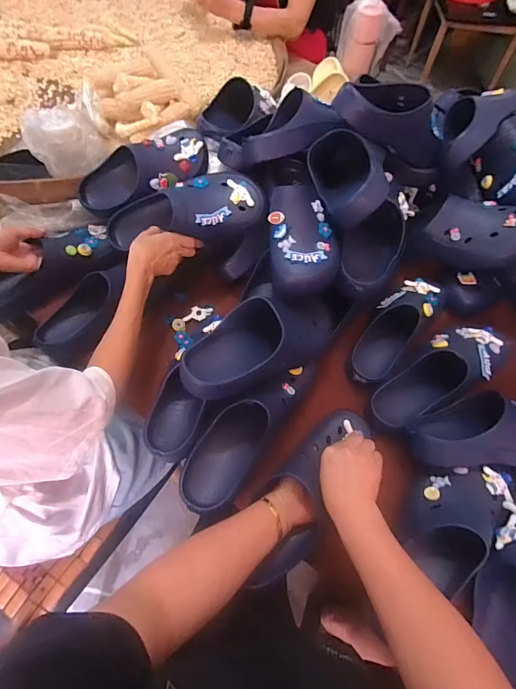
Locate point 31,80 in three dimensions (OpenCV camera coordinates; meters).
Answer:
(-0.594, -0.694, 0.986)

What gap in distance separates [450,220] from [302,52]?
3.398ft

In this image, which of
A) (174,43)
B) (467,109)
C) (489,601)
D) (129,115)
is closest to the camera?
(489,601)

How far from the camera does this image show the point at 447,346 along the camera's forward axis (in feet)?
2.103

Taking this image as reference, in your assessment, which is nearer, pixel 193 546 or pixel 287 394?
pixel 193 546

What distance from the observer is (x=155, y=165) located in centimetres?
68.0

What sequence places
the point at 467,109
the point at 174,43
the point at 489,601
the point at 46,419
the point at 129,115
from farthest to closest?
the point at 174,43
the point at 129,115
the point at 467,109
the point at 489,601
the point at 46,419

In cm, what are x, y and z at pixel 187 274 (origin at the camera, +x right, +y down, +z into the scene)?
(-14.1, -13.9, 74.8)

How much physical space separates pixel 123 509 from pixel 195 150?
0.686 meters

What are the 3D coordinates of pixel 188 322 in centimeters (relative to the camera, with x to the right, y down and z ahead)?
(-13.4, -4.2, 72.5)

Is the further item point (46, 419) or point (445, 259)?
point (445, 259)

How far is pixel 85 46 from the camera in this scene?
1037 millimetres

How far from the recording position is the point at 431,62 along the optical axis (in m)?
2.181

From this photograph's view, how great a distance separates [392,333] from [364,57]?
2.469 feet

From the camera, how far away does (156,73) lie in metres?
0.802

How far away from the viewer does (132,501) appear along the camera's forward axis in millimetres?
714

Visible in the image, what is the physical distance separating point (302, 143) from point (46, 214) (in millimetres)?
503

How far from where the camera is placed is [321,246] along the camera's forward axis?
584 mm

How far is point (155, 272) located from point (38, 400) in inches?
11.25

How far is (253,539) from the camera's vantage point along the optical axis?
0.485m

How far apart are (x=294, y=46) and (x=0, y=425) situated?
1510mm

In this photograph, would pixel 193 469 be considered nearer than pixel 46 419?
No

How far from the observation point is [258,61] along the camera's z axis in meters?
1.118
